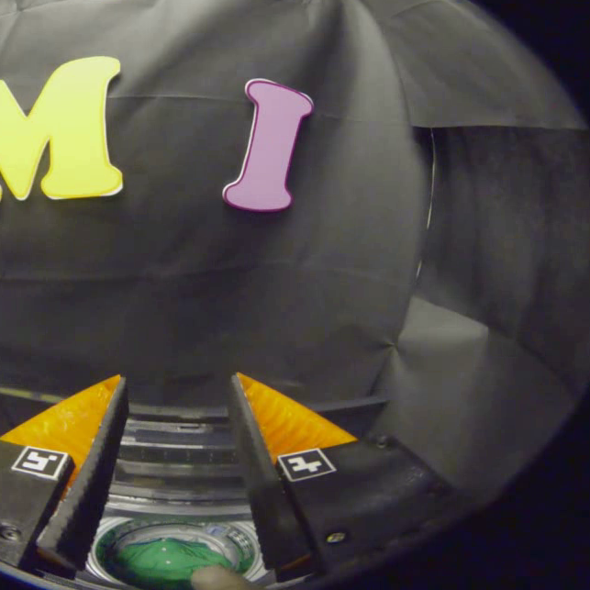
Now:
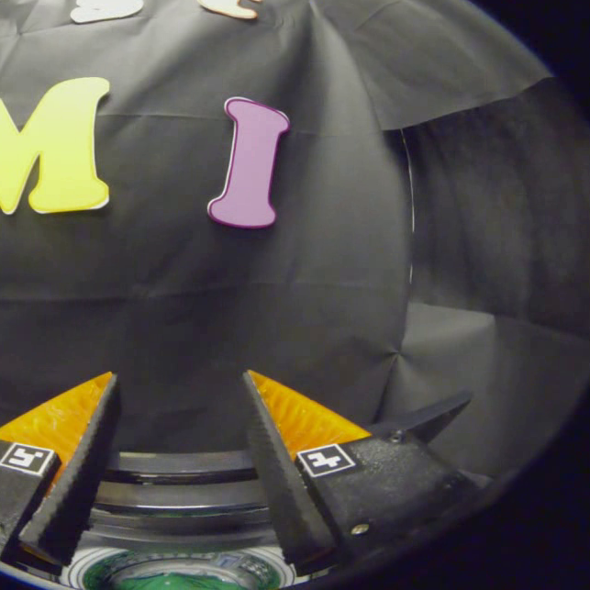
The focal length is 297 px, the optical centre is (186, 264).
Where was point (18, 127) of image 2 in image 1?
[25, 110]
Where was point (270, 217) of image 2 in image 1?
[285, 201]
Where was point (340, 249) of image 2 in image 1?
[352, 239]
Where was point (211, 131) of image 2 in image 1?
[229, 114]
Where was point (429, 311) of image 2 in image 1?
[430, 310]
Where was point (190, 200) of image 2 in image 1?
[205, 184]
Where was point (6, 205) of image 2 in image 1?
[19, 191]
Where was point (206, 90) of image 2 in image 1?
[225, 69]
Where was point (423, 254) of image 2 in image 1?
[432, 253]
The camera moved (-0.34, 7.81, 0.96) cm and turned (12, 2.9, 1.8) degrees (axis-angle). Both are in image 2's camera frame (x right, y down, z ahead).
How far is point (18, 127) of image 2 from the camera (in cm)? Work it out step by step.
In image 1: (25, 110)
Lens distortion: too large to triangulate
Estimated depth ≈ 44.4 cm
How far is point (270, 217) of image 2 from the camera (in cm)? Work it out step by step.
In image 1: (285, 201)
Lens distortion: too large to triangulate
Estimated depth ≈ 54.5 cm
